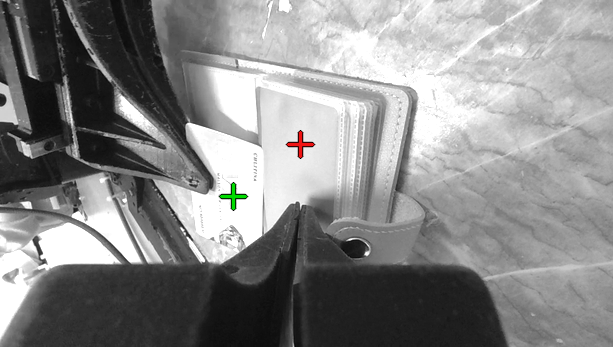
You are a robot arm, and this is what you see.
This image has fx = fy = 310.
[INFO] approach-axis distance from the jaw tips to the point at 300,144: 1.8 cm
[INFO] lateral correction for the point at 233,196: Left
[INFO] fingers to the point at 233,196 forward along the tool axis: 3.2 cm
